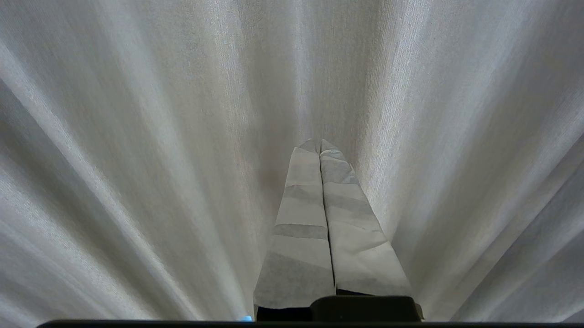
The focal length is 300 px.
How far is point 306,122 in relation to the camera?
1.241ft

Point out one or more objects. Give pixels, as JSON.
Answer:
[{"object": "pale fabric", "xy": [136, 136]}]
